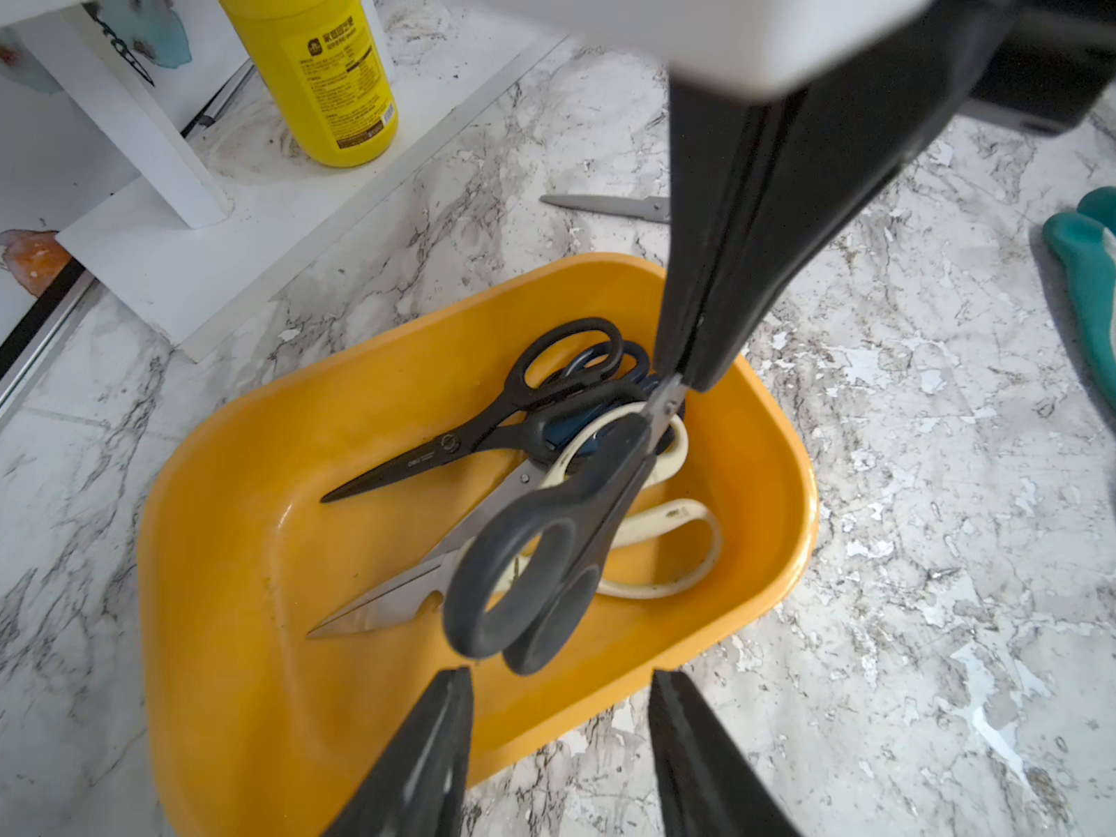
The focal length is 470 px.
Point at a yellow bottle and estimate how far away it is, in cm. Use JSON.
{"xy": [323, 79], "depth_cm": 27.2}
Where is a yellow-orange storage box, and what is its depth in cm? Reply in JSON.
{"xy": [245, 579], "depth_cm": 20.6}
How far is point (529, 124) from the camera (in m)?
0.359
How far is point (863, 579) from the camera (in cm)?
22.0
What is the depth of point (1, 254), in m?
0.306
